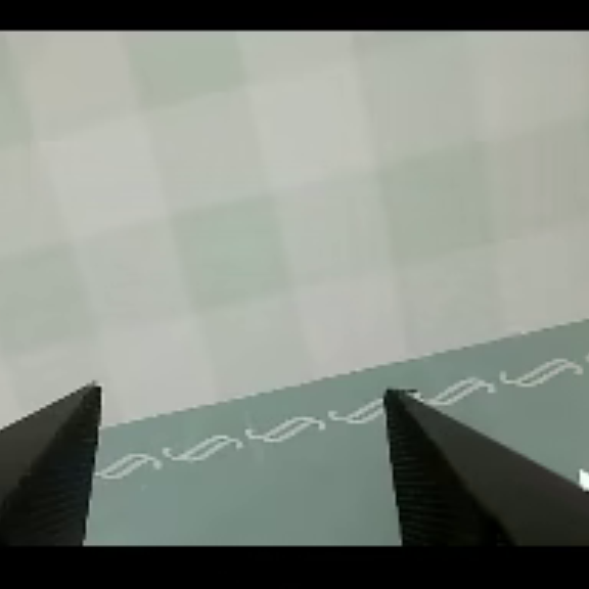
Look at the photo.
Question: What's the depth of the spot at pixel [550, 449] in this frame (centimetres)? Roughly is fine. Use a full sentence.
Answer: The spot at pixel [550, 449] sits 31 cm from the camera.

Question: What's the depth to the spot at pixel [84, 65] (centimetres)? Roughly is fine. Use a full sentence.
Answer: The camera is separated from the spot at pixel [84, 65] by 26 cm.

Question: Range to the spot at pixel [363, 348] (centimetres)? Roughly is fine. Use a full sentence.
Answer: Looking through the camera, the spot at pixel [363, 348] is about 29 cm away.

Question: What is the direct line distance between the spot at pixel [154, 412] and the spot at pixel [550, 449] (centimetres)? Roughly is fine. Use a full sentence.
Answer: The straight-line distance between the spot at pixel [154, 412] and the spot at pixel [550, 449] is 16 cm.

